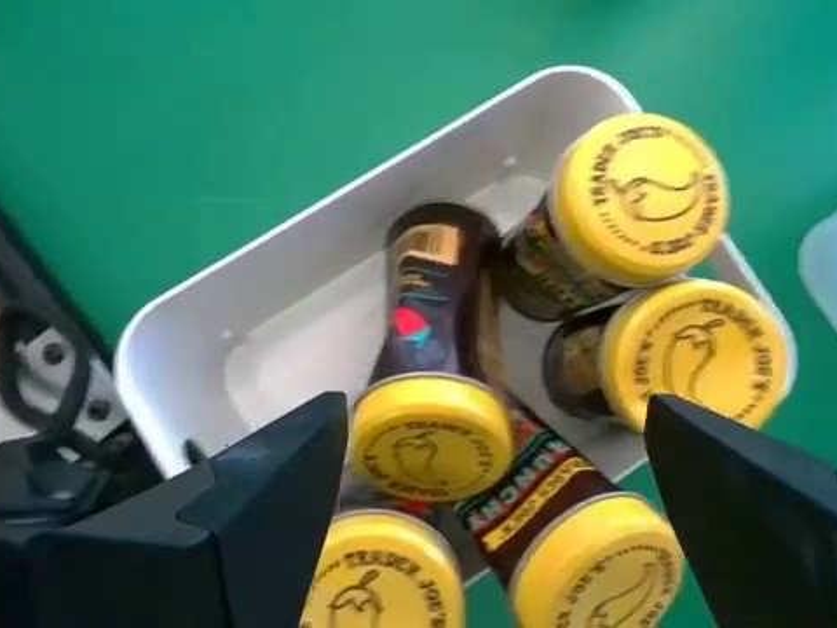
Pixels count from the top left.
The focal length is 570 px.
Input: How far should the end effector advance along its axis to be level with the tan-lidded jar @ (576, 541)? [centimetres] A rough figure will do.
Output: 2 cm
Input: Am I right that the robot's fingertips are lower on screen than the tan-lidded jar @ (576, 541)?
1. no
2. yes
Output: 1
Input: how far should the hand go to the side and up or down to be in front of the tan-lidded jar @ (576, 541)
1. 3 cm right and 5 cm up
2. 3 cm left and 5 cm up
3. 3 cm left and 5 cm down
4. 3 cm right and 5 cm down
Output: 4
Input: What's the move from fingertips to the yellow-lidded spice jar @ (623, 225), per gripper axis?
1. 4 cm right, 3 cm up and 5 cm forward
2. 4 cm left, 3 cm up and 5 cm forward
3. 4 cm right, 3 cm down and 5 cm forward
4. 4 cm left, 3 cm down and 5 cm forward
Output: 1
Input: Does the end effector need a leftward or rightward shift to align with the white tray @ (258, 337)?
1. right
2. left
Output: 2
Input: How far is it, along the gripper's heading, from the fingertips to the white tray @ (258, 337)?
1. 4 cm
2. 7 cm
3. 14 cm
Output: 3
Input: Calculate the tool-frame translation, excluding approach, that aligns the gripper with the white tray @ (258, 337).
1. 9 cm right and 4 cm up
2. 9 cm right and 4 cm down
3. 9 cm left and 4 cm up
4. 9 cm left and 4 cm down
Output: 4
